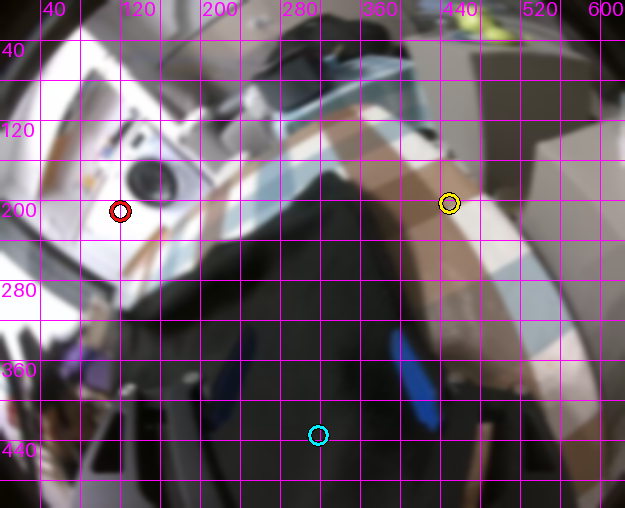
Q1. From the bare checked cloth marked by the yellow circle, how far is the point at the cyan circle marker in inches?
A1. 8.2

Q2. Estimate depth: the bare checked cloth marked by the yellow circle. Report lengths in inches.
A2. 7.0

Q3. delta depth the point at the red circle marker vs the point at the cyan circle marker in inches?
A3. 64.9

